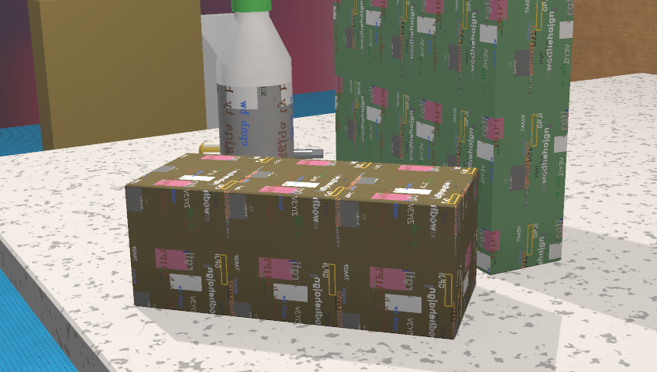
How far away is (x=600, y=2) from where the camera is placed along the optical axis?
13.813ft

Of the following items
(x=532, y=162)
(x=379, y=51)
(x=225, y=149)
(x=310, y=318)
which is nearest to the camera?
(x=310, y=318)

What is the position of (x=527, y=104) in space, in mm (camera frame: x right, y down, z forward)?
(119, -49, 545)

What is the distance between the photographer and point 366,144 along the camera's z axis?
686 mm

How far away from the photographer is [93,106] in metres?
3.373

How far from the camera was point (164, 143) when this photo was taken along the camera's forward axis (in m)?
0.948

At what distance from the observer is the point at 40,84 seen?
3.357 metres

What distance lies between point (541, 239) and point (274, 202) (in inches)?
7.42

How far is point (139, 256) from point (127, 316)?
3.4 cm

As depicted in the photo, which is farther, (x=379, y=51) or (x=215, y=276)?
(x=379, y=51)

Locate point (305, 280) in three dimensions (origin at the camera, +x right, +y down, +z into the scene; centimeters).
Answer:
(-1.2, 5.1, 49.0)

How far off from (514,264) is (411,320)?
119 millimetres

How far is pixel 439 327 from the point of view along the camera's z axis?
0.475 meters

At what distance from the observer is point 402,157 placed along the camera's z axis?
0.640m

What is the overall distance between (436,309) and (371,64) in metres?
0.244

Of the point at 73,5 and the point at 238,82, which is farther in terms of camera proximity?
the point at 73,5

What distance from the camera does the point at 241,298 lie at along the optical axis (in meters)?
0.505

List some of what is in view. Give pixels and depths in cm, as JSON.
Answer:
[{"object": "box", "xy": [307, 241], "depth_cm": 48.4}]
